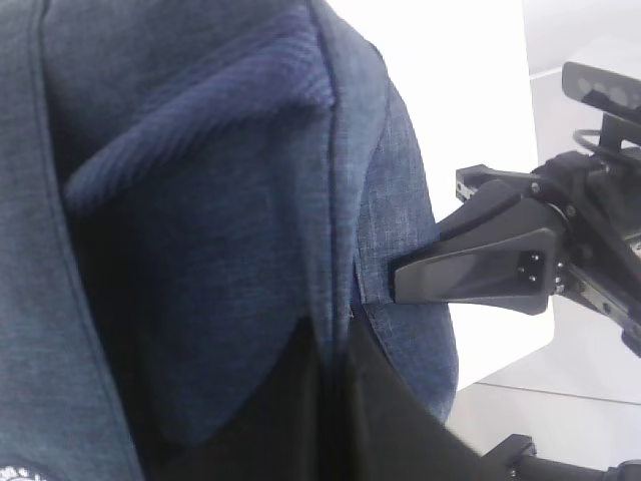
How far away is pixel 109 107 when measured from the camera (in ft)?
0.35

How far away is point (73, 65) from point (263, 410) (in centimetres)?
8.1

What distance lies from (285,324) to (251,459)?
47 mm

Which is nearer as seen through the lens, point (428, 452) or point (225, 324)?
point (428, 452)

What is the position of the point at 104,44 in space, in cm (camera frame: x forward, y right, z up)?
(10.6, -4.6, 3.8)

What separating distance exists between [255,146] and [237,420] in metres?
0.06

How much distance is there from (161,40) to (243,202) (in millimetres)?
38

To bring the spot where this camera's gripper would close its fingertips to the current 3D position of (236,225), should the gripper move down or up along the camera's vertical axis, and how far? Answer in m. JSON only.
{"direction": "up", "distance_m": 0.035}

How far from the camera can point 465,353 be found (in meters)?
0.59

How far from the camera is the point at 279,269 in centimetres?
11.0

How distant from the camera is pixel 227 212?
0.11 meters

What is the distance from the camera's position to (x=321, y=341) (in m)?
0.10

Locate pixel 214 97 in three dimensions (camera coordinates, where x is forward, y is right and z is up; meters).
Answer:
(0.102, -0.022, 0.026)

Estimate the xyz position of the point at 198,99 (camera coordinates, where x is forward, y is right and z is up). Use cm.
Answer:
(10.2, -2.5, 2.6)

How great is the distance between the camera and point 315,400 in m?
0.08

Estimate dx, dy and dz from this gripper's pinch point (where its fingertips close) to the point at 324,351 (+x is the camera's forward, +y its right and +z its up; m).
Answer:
(-0.020, -0.002, 0.010)

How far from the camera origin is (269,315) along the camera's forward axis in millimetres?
112

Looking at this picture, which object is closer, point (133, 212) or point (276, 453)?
point (276, 453)

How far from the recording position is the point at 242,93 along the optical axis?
102mm

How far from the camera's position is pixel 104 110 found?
0.351 ft

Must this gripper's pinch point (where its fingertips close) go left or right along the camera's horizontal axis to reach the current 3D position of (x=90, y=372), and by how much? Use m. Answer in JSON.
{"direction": "left", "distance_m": 0.050}

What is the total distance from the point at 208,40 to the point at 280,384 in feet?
0.23

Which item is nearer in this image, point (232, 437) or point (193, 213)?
point (232, 437)

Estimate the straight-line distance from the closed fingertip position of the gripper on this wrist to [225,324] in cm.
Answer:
2.8
